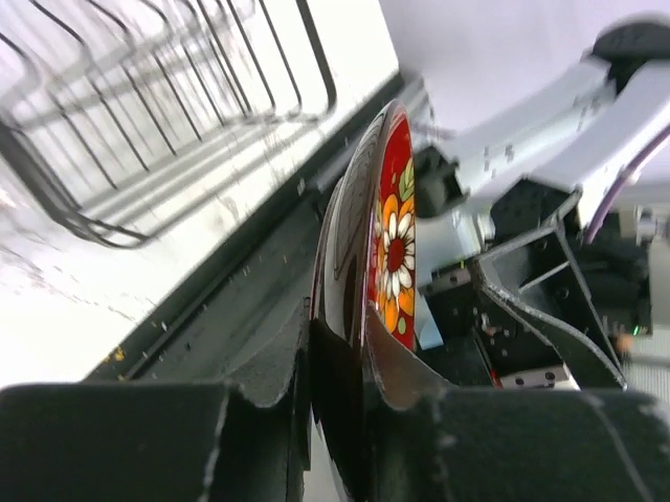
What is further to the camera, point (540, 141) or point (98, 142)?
point (540, 141)

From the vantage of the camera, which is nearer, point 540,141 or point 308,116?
point 540,141

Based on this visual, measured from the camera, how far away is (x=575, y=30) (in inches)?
23.79

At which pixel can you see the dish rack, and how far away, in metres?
[157,94], 0.357 metres

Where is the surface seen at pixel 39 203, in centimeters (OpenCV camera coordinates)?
(-21.4, -3.5, 28.7)

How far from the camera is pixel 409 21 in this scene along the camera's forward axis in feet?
2.277

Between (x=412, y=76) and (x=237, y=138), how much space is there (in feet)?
1.465

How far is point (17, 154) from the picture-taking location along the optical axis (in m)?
0.277

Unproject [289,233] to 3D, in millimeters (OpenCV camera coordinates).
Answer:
(-61, -23, 486)

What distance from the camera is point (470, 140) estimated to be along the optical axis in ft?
1.577

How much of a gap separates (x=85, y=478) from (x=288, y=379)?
46mm

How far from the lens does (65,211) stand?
300 millimetres

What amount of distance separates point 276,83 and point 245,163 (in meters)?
0.111

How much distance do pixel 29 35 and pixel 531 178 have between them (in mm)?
420

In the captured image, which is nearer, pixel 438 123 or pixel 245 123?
pixel 245 123

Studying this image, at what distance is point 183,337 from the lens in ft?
1.234

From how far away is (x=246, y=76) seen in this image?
1.428 feet

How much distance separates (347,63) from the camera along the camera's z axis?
0.579 m
